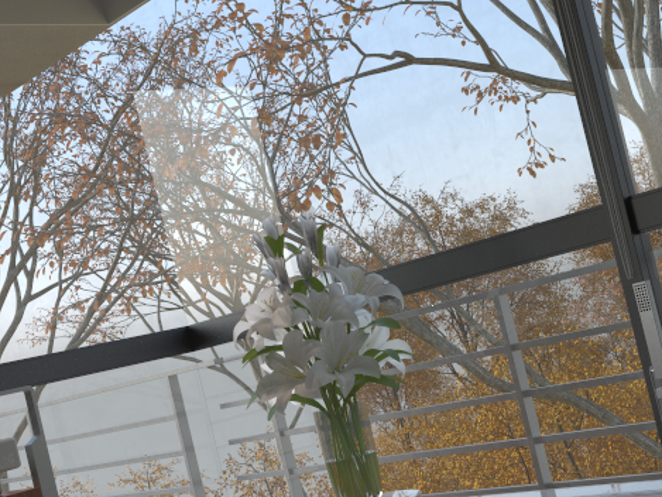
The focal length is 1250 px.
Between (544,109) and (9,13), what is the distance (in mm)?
2197

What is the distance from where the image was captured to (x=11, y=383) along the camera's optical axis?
12.7 ft

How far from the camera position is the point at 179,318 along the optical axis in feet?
23.3

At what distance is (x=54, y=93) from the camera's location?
2531cm

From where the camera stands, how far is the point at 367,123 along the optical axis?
5.87 metres

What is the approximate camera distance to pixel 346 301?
10.3 ft

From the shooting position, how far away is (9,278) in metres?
24.2

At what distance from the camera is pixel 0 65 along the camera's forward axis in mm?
10149

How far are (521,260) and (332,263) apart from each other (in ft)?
1.64

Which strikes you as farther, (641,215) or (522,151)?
(522,151)

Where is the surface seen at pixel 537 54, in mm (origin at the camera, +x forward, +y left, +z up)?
(5195, -834, 785)

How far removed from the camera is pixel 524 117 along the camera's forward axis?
204 inches

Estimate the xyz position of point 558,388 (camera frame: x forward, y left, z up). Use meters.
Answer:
(6.75, -1.21, -0.75)

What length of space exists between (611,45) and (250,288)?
332 inches

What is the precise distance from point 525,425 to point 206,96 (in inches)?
1099

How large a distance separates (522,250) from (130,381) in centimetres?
655

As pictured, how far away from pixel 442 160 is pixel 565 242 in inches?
95.0

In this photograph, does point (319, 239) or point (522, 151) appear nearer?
point (319, 239)

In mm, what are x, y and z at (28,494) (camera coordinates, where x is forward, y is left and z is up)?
(3312, 815, -664)

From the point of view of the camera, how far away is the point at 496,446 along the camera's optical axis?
7.20 m
